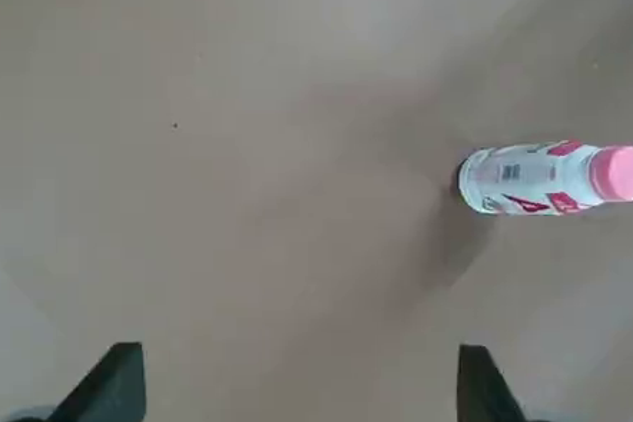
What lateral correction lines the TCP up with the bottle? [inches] 7.2 inches right, more or less.
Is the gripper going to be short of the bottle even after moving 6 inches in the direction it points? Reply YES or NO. YES.
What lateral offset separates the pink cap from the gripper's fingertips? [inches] It's 8.3 inches right.
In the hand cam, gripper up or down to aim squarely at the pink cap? Up in the wrist-cam view.
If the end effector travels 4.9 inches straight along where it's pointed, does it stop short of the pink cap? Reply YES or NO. YES.
